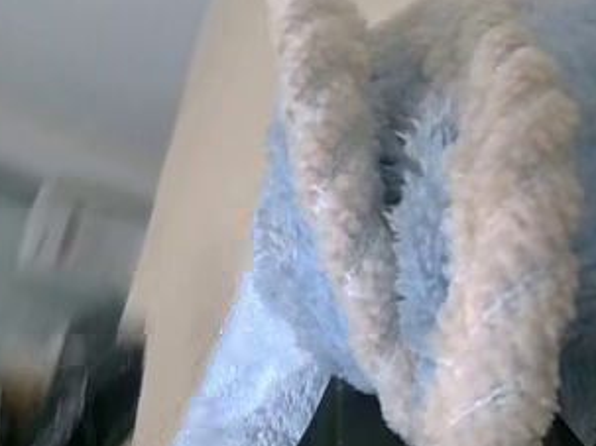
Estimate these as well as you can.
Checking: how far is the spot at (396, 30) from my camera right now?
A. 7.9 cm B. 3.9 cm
A
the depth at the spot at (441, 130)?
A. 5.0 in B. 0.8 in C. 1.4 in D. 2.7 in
D
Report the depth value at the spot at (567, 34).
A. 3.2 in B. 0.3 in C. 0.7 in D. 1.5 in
A
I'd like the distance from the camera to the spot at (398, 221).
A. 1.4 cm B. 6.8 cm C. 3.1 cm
B
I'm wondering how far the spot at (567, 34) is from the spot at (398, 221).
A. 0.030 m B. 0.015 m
A
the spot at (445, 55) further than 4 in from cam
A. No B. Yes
A
